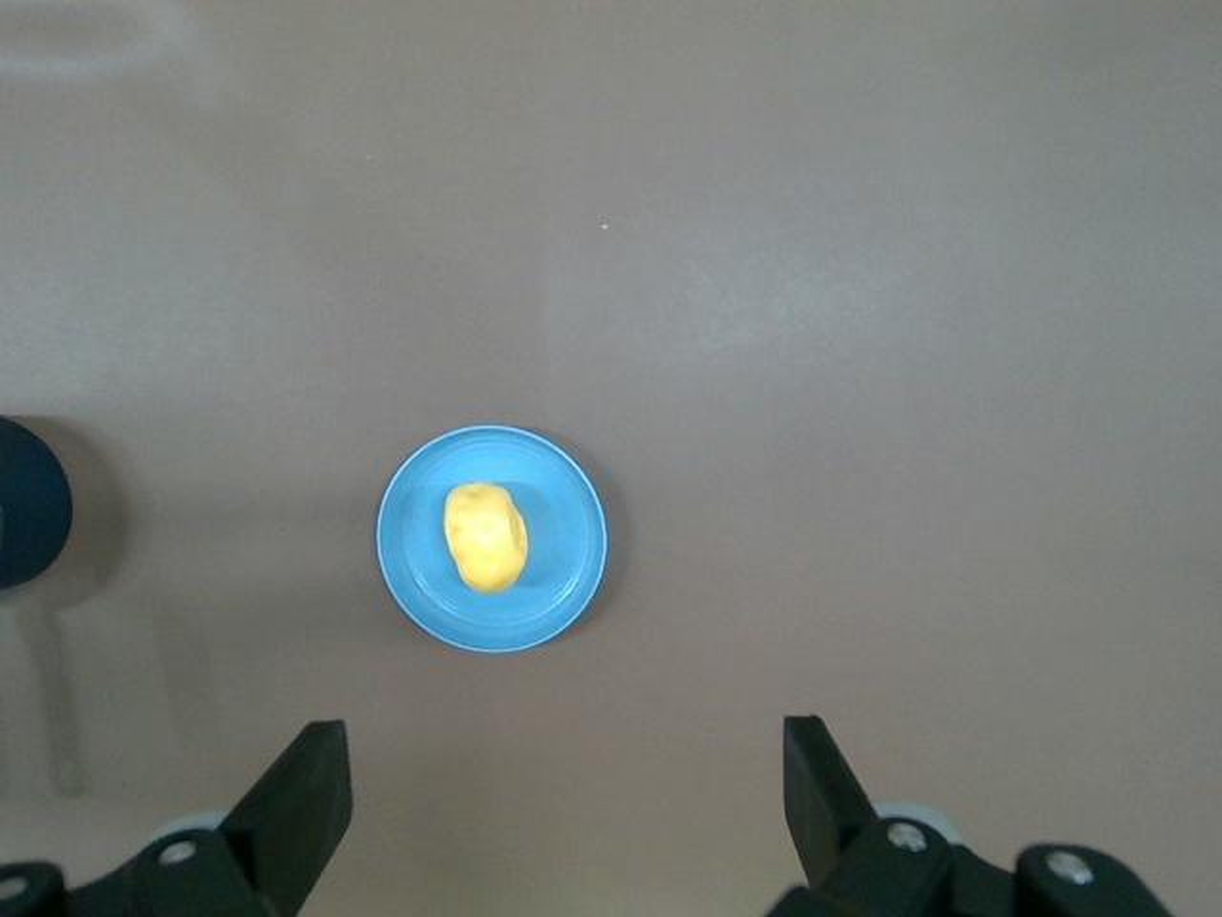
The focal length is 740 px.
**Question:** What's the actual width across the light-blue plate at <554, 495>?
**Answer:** Roughly 19.9cm.

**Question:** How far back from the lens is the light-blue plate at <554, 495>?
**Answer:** Maybe 63.9cm.

